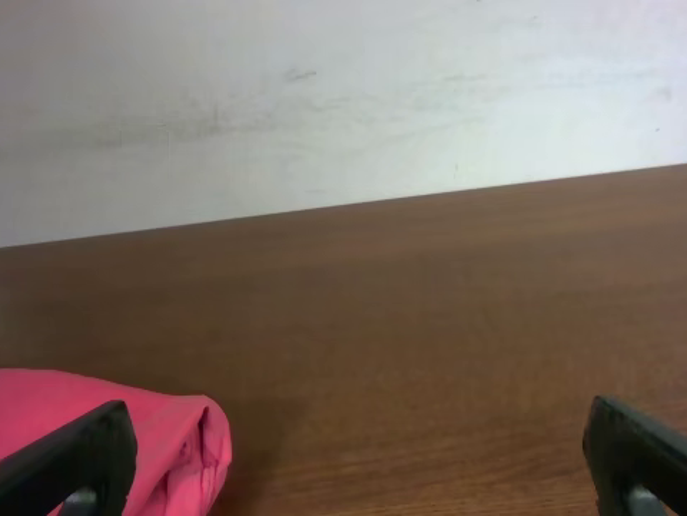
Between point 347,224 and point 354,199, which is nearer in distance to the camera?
point 347,224

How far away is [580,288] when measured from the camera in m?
0.400

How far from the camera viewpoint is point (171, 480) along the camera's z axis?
24.5 cm

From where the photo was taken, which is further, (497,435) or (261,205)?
(261,205)

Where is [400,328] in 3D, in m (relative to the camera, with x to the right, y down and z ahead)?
(0.048, 0.059, 0.386)

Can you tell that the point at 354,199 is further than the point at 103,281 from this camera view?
Yes

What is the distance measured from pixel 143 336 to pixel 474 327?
293 mm

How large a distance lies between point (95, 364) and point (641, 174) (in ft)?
2.181

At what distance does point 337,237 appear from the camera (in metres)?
0.549

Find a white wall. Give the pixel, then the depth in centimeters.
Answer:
(332,99), 56.2 centimeters

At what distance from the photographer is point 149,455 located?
0.237m

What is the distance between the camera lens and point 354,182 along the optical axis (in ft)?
2.010

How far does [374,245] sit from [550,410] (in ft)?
0.879

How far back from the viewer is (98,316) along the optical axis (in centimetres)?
46.8

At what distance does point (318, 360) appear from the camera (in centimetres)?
36.6

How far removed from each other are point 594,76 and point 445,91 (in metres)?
0.184

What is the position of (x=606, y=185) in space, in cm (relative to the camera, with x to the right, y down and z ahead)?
(33.6, -9.2, 57.6)

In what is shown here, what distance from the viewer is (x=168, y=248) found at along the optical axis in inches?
22.88
